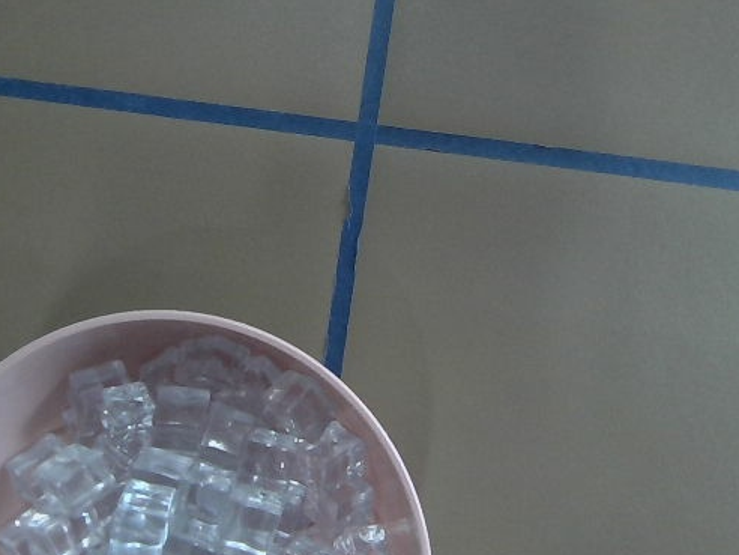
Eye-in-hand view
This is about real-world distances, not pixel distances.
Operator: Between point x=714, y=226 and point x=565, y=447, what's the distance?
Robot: ~13.4 centimetres
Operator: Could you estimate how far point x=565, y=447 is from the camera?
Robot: ~35.3 centimetres
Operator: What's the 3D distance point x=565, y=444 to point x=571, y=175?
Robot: ~13.5 centimetres
